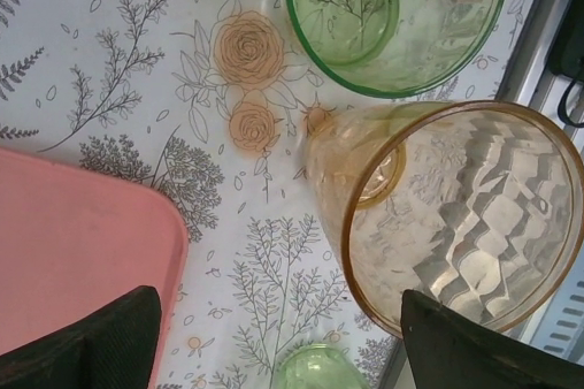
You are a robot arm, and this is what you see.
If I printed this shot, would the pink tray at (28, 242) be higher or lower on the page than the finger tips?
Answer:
The pink tray at (28, 242) is higher in the shot.
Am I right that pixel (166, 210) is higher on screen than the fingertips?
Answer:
Yes.
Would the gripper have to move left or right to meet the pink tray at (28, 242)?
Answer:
Going by the photo, left.
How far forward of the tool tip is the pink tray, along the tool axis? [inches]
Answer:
Estimated 3.4 inches.
